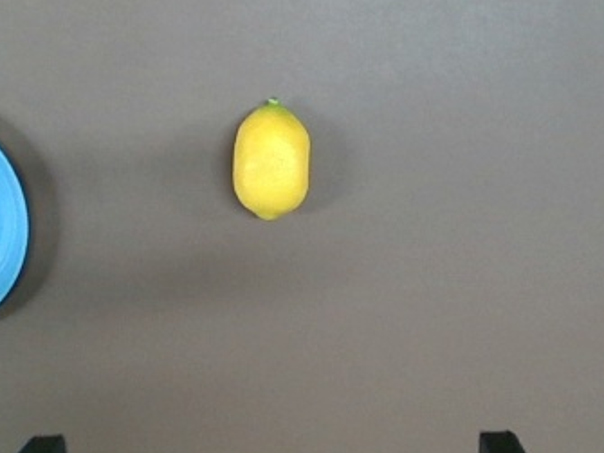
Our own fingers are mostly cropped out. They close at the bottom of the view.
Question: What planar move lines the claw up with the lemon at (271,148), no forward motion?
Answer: 0.022 m left, 0.049 m up

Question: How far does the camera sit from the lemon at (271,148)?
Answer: 0.502 m

